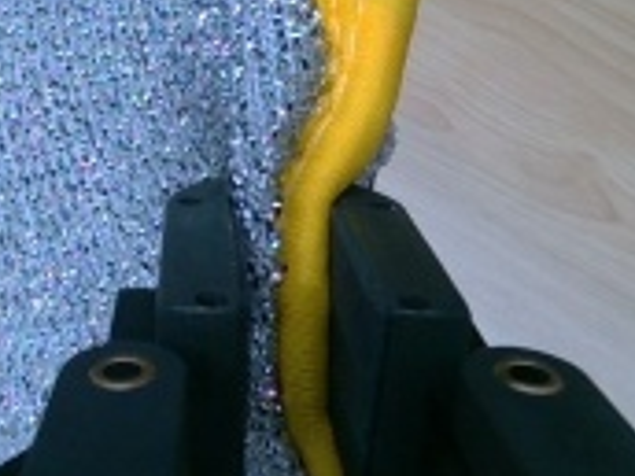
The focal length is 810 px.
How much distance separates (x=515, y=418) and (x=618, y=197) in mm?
252

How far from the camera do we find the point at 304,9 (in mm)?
95

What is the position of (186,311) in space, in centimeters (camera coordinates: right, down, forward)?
(-1.2, 0.7, 7.3)

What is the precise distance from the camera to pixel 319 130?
0.097 metres

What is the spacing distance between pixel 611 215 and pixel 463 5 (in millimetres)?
110

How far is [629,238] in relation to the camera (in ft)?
0.963

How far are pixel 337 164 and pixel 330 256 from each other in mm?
11

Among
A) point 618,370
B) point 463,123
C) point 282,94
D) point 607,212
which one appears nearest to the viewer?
point 282,94

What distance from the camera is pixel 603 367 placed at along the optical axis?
0.898ft

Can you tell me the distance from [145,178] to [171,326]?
0.034m

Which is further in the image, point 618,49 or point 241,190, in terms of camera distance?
point 618,49

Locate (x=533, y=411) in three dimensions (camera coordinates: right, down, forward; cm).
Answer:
(1.7, 1.4, 6.8)

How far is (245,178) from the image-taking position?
3.79 inches

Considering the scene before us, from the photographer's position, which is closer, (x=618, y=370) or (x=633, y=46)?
(x=618, y=370)

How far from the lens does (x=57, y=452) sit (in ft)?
0.192

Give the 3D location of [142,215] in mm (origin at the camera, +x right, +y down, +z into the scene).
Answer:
(-23, -3, 102)

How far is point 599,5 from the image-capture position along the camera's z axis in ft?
1.120

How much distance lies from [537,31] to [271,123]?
269mm

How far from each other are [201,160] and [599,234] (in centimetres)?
22.6

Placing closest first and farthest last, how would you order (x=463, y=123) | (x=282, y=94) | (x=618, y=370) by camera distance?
(x=282, y=94), (x=618, y=370), (x=463, y=123)

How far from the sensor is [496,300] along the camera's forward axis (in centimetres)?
28.6

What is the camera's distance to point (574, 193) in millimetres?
303
